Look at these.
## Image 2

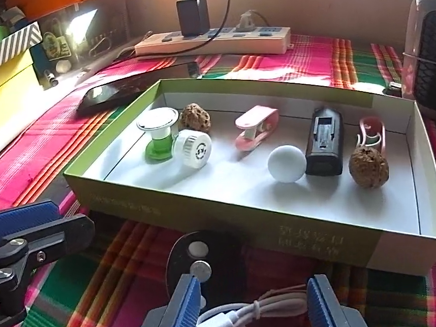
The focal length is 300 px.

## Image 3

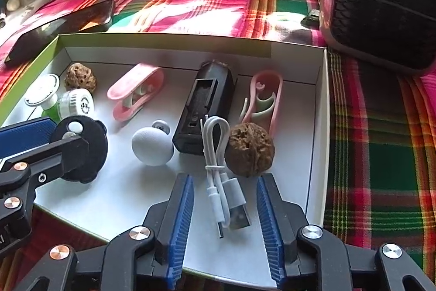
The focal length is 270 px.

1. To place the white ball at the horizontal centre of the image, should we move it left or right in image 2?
left
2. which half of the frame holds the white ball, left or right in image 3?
left
